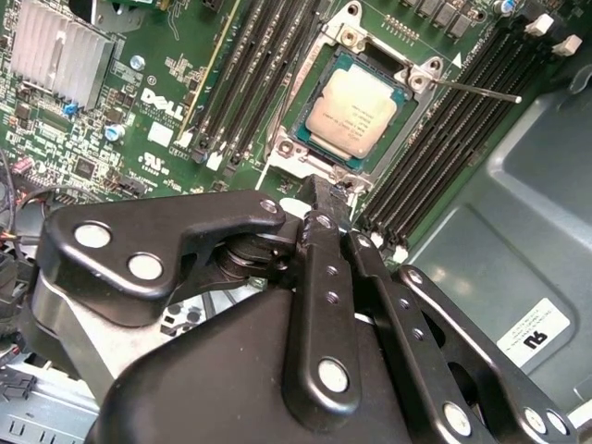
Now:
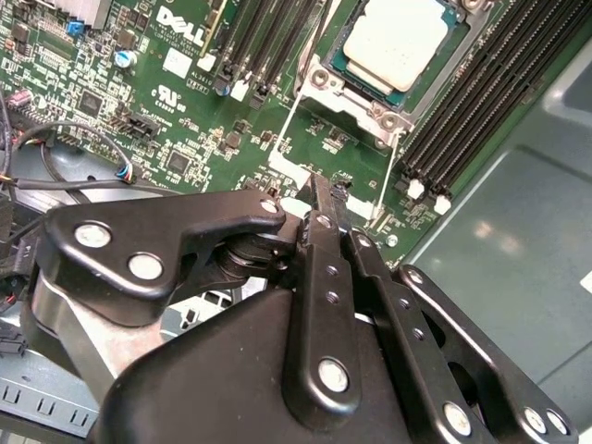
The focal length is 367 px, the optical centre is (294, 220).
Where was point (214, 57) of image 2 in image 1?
[191, 134]
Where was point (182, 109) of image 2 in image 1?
[166, 172]
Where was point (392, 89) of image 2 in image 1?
[351, 156]
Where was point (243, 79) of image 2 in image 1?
[218, 150]
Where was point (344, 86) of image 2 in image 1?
[308, 153]
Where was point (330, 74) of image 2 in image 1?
[295, 143]
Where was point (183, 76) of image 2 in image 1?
[166, 145]
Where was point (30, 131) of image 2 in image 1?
[32, 194]
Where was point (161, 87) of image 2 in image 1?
[146, 154]
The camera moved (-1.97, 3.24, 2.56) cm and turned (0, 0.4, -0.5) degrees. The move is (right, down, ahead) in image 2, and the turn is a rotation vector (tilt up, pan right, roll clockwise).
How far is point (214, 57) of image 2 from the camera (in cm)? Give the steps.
Same point in image 1: (191, 134)
Lens distortion: small
With the camera's turn undone = (191, 134) rotated by (0, -0.4, 0.5) degrees = (189, 133)
Shift in y = 133 − 57 = 76 px
Pixels from centre = 133 − 220 = -87 px
Depth = (focal length × move down − pixels from centre × move ahead) ÷ shift = (367 × 3.24 − (-87) × 2.56) ÷ 76 = (1189.08 − (-222.72)) ÷ 76 = 1411.8 ÷ 76 = 18.6 cm
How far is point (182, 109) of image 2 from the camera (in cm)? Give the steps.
Same point in image 1: (166, 172)
Lens distortion: small
With the camera's turn undone = (166, 172) rotated by (0, -0.4, 0.5) degrees = (164, 171)
Shift in y = 171 − 109 = 62 px
Pixels from centre = 171 − 220 = -49 px
Depth = (focal length × move down − pixels from centre × move ahead) ÷ shift = (367 × 3.24 − (-49) × 2.56) ÷ 62 = (1189.08 − (-125.44)) ÷ 62 = 1314.52 ÷ 62 = 21.2 cm
